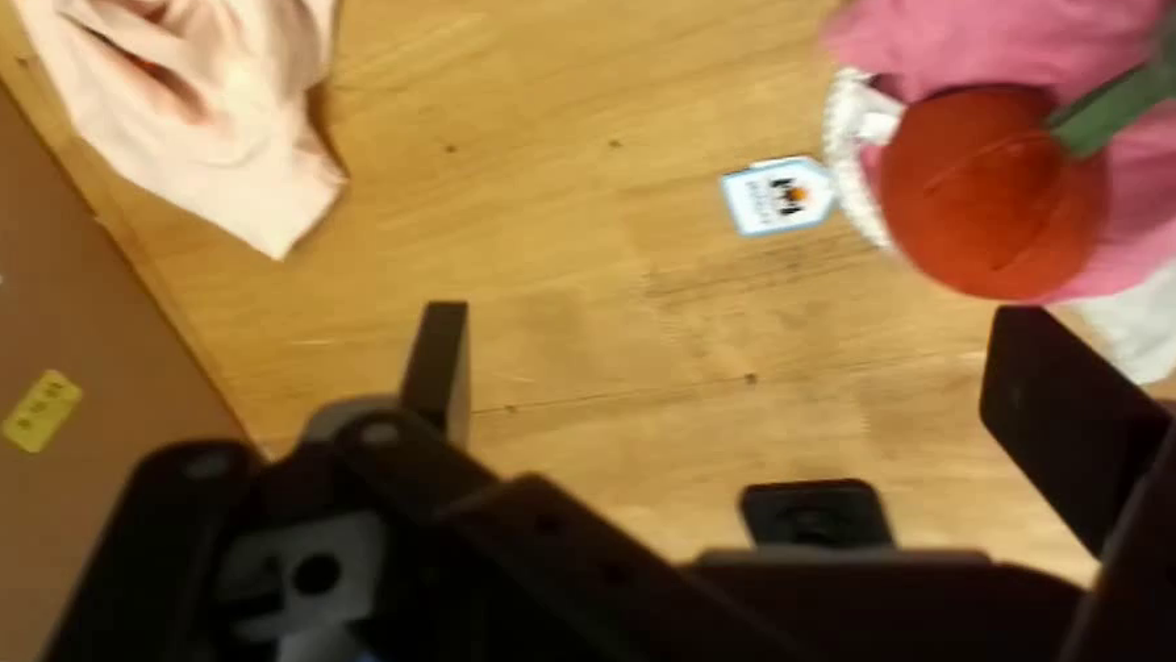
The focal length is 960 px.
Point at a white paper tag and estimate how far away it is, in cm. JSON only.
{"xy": [776, 195], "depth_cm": 44.9}
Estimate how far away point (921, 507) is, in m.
0.500
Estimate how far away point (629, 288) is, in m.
0.509
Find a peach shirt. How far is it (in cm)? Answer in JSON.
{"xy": [190, 3], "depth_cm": 47.0}
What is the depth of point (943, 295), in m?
0.440
